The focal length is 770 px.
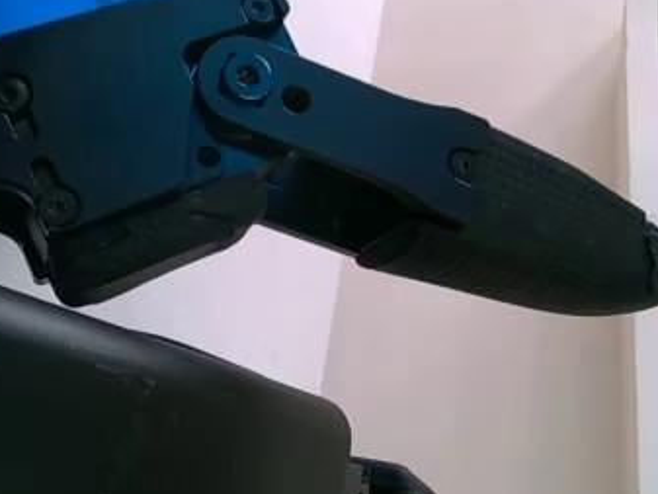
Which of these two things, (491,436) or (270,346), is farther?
(491,436)

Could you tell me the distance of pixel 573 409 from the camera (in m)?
0.65

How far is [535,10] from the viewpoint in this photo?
31.12 inches

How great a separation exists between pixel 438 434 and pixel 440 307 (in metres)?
0.11

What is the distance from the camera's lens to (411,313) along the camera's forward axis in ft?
2.37

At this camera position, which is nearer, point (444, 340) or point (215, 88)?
point (215, 88)

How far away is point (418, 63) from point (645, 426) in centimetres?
44.4

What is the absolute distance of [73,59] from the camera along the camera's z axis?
3.14 inches

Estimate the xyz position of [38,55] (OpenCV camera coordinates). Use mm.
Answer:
(-31, -20, 79)

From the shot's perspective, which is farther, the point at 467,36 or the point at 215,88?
the point at 467,36

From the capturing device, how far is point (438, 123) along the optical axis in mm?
91

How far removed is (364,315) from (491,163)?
0.65 metres

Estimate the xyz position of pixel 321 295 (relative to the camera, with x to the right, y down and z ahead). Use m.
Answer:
(-0.006, 0.034, 0.544)

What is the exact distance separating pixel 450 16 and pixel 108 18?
0.79 m

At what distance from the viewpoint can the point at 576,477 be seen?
63.0 cm

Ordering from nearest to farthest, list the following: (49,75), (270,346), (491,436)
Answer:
(49,75) < (270,346) < (491,436)

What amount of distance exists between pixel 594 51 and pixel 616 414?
35.0 centimetres

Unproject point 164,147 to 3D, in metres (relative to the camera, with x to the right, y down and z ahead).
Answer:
(-0.018, -0.011, 0.081)

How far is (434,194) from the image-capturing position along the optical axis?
0.290 feet

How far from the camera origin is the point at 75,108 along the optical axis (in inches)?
3.10

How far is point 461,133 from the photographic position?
0.303ft

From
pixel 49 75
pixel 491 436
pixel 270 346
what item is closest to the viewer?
pixel 49 75

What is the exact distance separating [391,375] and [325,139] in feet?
2.09
